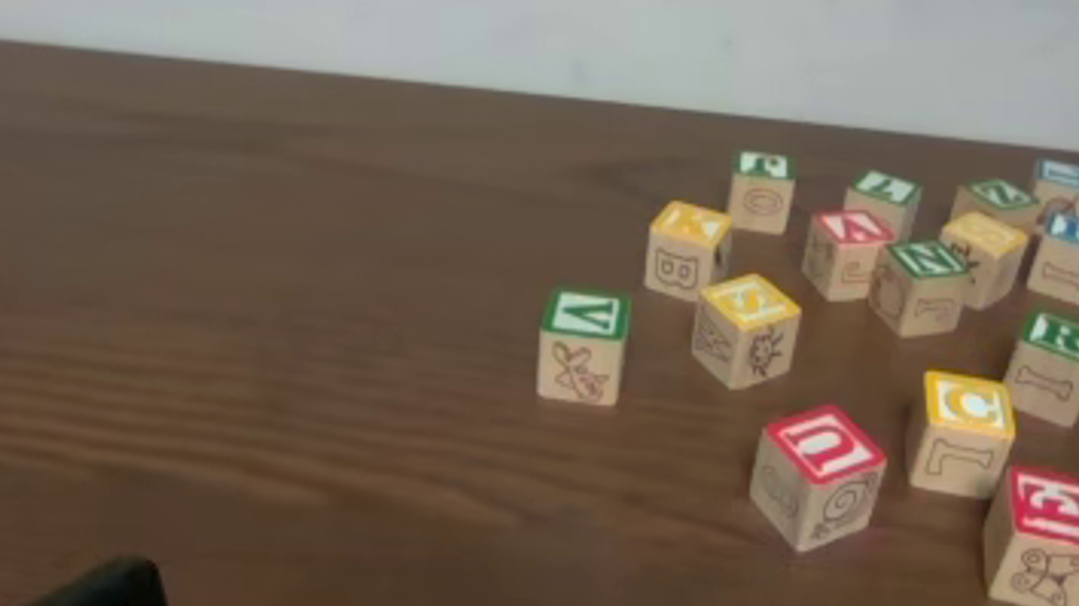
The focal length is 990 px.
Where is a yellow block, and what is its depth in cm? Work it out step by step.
Position in the image: (970, 403)
Endpoints: (927, 397), (1014, 413)
Size in the image = sqrt((1014 - 927)^2 + (413 - 397)^2) = 88 px
Real size: about 3.0 cm
Depth = focal length * real size / size in the image = 990 * 3.0 / 88 = 33.8 cm
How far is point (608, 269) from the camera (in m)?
0.450
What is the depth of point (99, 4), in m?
0.602
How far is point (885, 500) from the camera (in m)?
0.339
